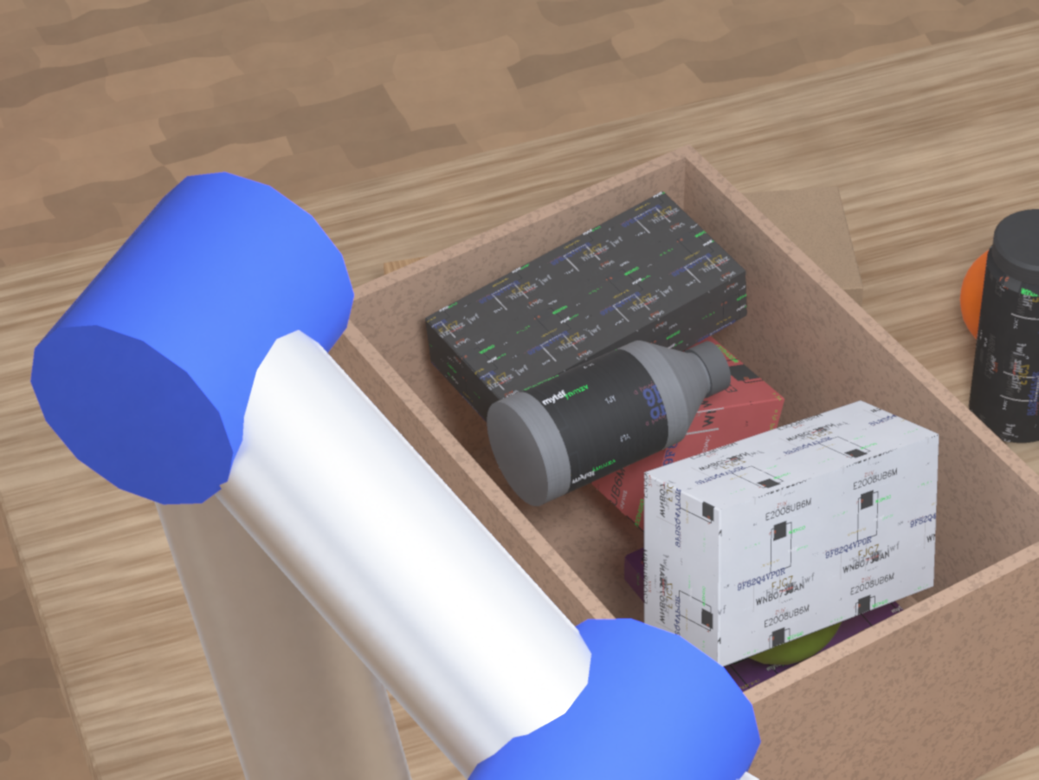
How far away does the box at (790, 530) sit from the point where this was shot?
[A] 1.8 m
[B] 3.1 m
Answer:
[A] 1.8 m
Estimate how far from the lens the spot at pixel (522, 550) is.
[A] 3.0 m
[B] 1.8 m
Answer:
[B] 1.8 m
So how far is the box at (790, 530) from the spot at pixel (405, 56)?
[A] 1.2 m
[B] 2.0 m
Answer:
[B] 2.0 m
Guess how far the spot at pixel (990, 747) is from the lens.
[A] 3.1 m
[B] 1.9 m
[C] 1.2 m
Answer:
[B] 1.9 m
quick q: the spot at pixel (767, 397) under 5 m from the cam?
[A] No
[B] Yes
Answer:
[B] Yes
Please tell me whether the spot at pixel (45, 425) or the spot at pixel (471, 604) is farther from the camera.
[A] the spot at pixel (45, 425)
[B] the spot at pixel (471, 604)
Answer:
[A] the spot at pixel (45, 425)
Find the distance between the spot at pixel (193, 461) and the bottle at (601, 416).
[A] 1.0 m
[B] 0.6 m
Answer:
[B] 0.6 m
Tell me the distance between the camera and the bottle at (601, 416).
[A] 2.9 m
[B] 1.9 m
Answer:
[B] 1.9 m
